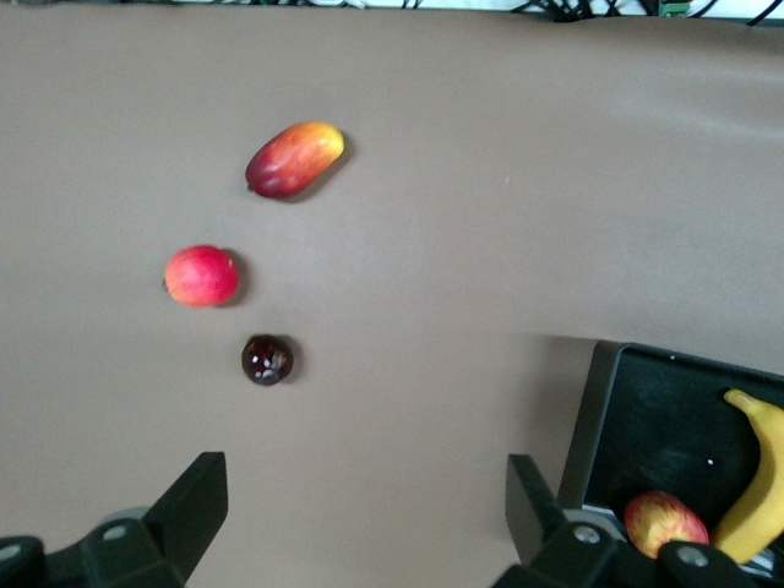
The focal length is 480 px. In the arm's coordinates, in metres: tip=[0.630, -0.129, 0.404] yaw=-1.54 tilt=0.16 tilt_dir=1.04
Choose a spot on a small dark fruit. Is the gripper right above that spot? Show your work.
Small dark fruit: at (267, 358)
Spot straight below the gripper: (433, 348)
Offset right in the image ≈ -0.187 m
Offset up in the image ≈ -0.005 m
Image right, in the arm's axes = (cos(yaw), sin(yaw)) = (cos(-1.54), sin(-1.54)) = (0.031, -1.000)
Image up, in the arm's axes = (-sin(yaw), cos(yaw)) = (1.000, 0.031)
Move = offset right × image right + offset up × image up = -0.187 × (0.031, -1.000) + (-0.005) × (1.000, 0.031) = (-0.011, 0.187) m
New position = tip + move = (0.630, -0.129) + (-0.011, 0.187) = (0.619, 0.058) m
Distance to move = √((-0.011)² + 0.187²) = 0.187 m
Lined up (within 0.02 m)? 0.187 ≥ 0.02, so no
